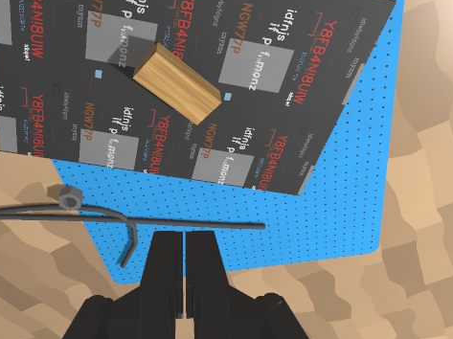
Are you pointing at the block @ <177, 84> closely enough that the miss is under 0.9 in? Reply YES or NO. NO
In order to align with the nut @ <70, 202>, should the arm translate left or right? Hmm, left.
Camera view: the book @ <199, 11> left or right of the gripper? Right, judging by the image.
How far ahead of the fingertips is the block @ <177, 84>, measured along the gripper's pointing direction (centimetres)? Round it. 13 cm from the fingertips.
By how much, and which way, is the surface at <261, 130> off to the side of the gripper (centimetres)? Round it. Around 6 cm to the right.
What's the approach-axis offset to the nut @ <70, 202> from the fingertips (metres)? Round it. 0.21 m.
